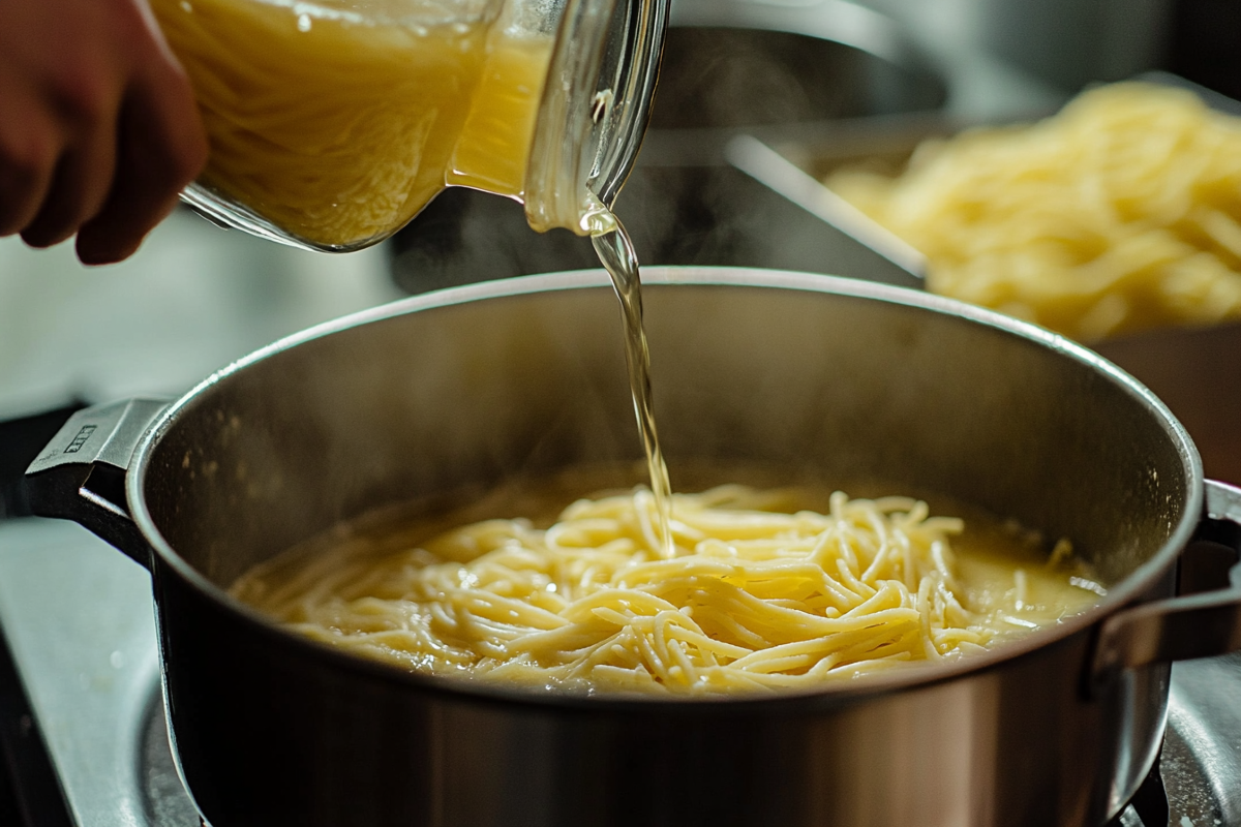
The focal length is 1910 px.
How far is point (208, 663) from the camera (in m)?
0.41
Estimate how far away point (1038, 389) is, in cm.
54.4
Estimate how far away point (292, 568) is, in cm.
58.4
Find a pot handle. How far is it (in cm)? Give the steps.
Pixel: (94, 471)
Endpoints: (82, 524), (111, 403)
Size in pixels = sqrt((111 - 82)^2 + (524 - 403)^2) = 124 px
Actual size: about 2.9 cm
Distance = focal length * actual size / size in pixels = 1910 * 2.9 / 124 = 44.7 cm
